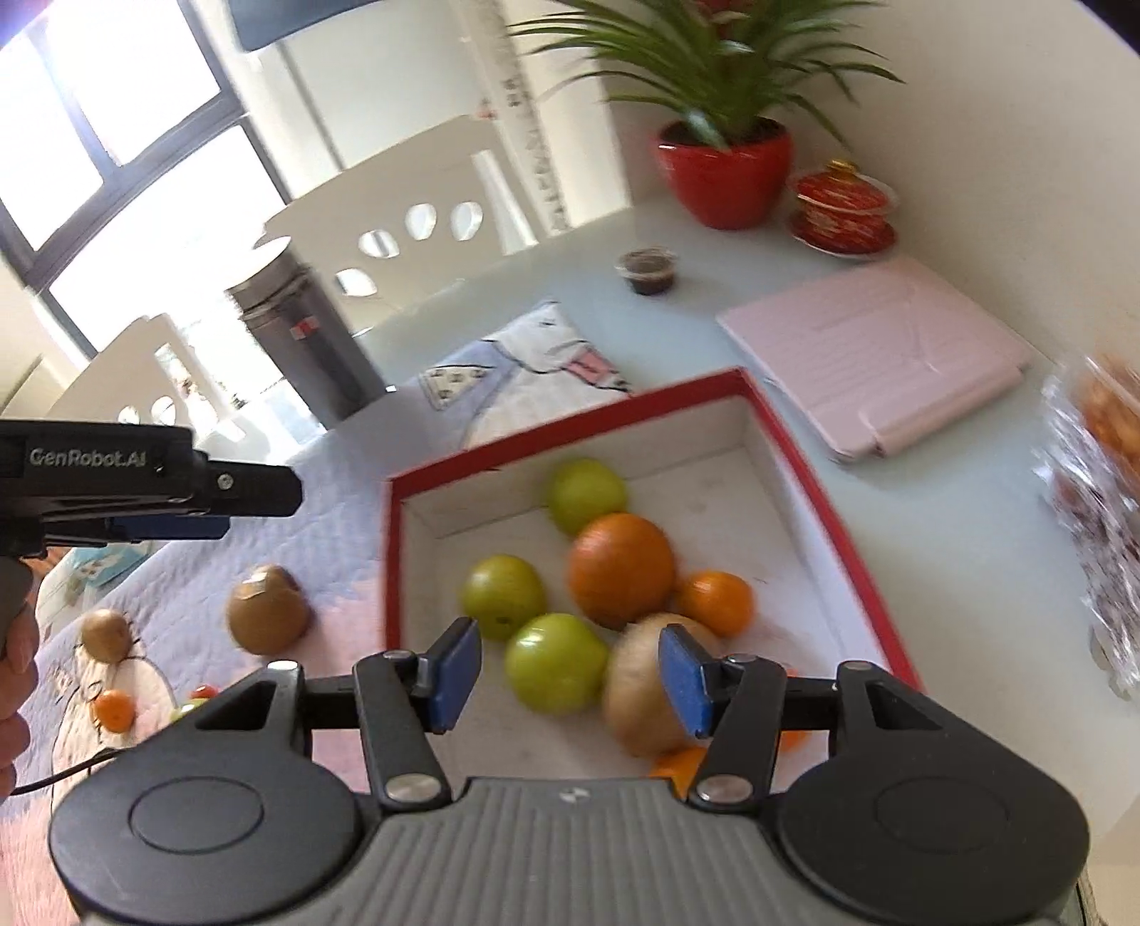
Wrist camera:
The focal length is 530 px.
1. In screen terms, is the green fruit at pixel <556, 660> up or down from the red-rimmed box at pixel <710, 464>?
Down.
2. Can you tell me if the green fruit at pixel <556, 660> is too wide for a gripper that opens to 30 mm?
Yep.
